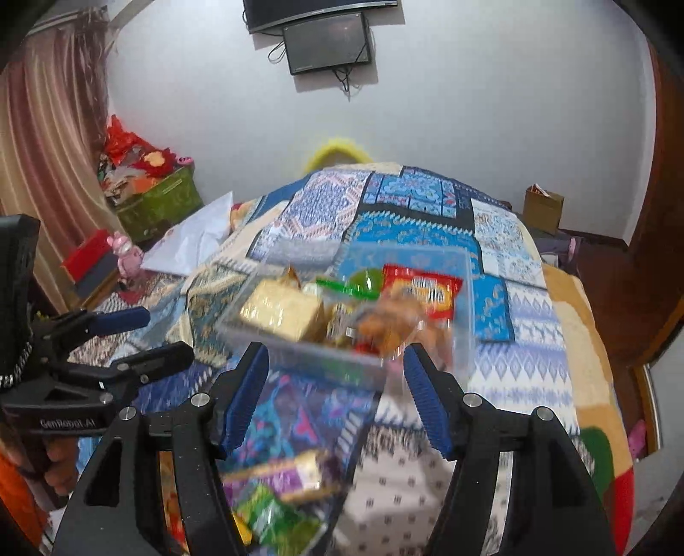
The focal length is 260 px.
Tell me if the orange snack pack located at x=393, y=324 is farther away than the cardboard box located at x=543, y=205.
no
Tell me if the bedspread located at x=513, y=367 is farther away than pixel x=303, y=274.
no
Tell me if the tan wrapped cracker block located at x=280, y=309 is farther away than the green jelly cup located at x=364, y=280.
no
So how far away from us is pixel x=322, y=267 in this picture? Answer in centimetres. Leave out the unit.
41.8
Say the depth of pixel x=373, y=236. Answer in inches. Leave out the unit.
17.0
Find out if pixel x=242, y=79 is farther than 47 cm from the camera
yes
